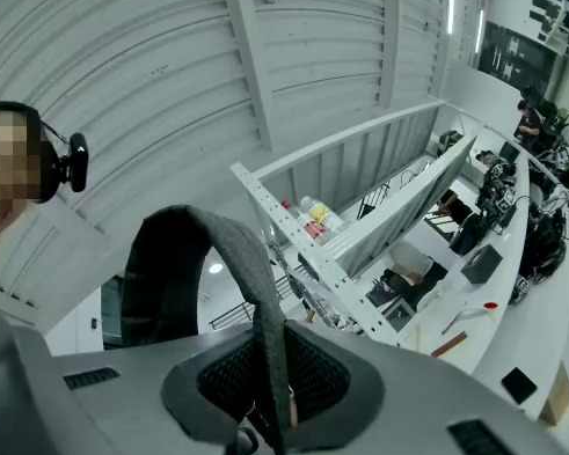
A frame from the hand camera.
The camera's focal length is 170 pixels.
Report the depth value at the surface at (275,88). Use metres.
1.294
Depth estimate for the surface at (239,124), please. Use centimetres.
137.4
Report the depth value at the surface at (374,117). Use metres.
2.194
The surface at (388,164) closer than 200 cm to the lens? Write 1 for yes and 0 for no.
1
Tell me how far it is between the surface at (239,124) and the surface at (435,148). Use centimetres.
191.8
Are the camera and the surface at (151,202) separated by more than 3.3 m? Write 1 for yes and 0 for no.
0
